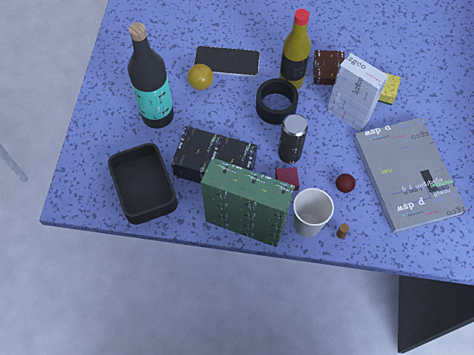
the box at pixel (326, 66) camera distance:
1.301 m.
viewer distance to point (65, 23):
2.585 m.
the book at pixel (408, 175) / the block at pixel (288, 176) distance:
0.261 m.
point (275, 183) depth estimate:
0.977 m.
